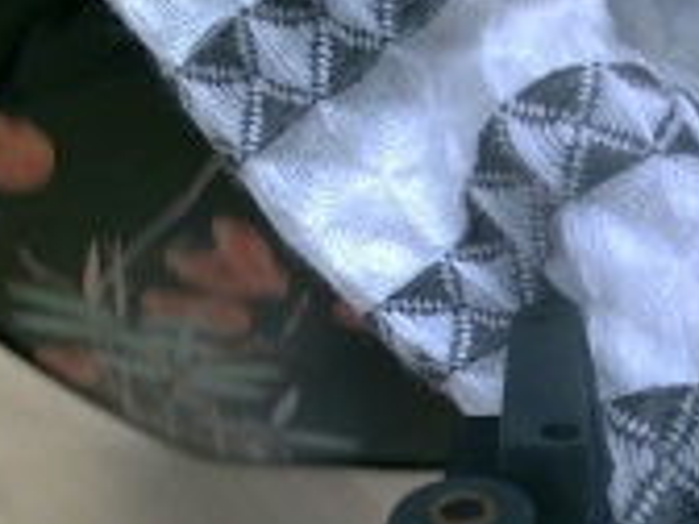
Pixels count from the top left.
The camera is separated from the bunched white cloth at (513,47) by 9.8 cm.
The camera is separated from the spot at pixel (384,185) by 10.1 cm.
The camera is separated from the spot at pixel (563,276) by 9.2 cm.
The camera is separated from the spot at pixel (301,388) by 21.4 cm.
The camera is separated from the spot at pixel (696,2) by 10.9 cm.
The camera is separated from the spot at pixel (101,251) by 18.1 cm.
